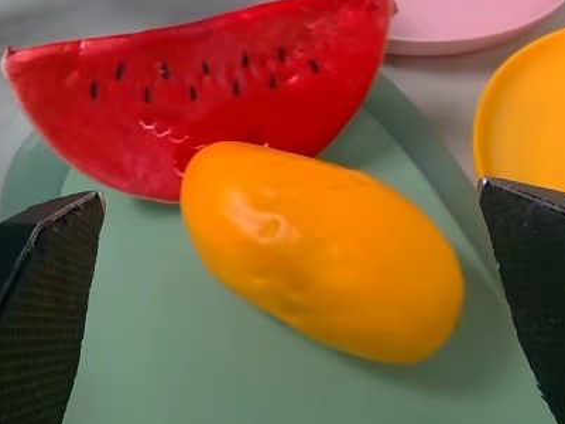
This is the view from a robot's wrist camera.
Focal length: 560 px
- Report the depth value at pixel (428, 236).
- 18.3 centimeters
- Camera-to-pixel (454, 144) range?
- 26.7 centimeters
- Quick check: how far is pixel (288, 266) from pixel (338, 216)?
- 2.3 centimeters
- i need the depth for pixel (358, 371)
- 20.5 centimeters
- I'm wondering how far pixel (358, 371) is from pixel (454, 144).
- 12.0 centimeters
- From the camera, how far is pixel (352, 260)?
- 17.6 centimeters
